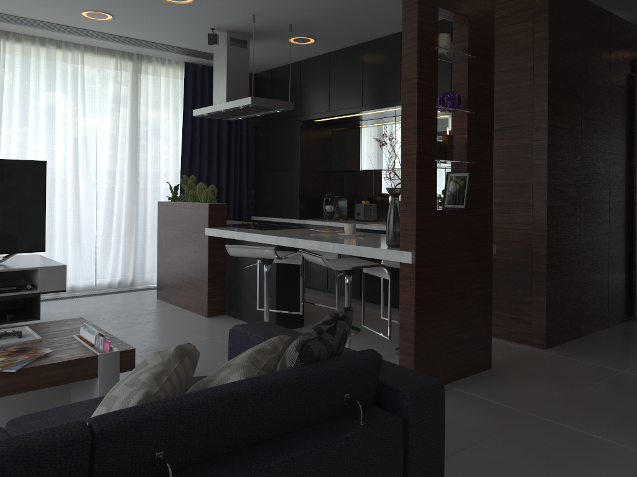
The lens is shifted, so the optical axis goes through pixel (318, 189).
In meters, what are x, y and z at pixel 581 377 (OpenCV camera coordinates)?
(1.54, 1.10, 3.21)

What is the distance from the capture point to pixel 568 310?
3.99 meters

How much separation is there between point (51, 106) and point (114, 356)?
3.78 m

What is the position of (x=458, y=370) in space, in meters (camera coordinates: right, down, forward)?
(0.80, 1.04, 3.15)

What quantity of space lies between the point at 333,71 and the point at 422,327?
345 centimetres

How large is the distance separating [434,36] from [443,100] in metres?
0.36

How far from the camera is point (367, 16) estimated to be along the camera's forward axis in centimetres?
461

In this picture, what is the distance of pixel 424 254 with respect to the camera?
9.68 ft

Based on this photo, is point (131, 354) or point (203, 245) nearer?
point (131, 354)

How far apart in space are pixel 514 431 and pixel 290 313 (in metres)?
2.10

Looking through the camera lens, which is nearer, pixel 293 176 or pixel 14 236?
pixel 14 236

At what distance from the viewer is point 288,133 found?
632cm

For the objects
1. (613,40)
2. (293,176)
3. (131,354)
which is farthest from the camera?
(293,176)

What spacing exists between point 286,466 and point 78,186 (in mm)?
4970

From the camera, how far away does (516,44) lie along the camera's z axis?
157 inches

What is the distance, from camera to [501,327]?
4.05 meters

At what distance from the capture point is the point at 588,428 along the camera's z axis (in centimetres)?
251

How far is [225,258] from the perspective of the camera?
15.6ft

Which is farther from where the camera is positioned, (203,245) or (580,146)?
(203,245)

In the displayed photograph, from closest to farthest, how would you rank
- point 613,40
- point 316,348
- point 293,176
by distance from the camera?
point 316,348 → point 613,40 → point 293,176

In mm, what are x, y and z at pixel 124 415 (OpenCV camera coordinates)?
(-400, 468, 1135)

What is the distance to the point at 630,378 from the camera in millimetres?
3207

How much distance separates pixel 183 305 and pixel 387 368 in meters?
3.56
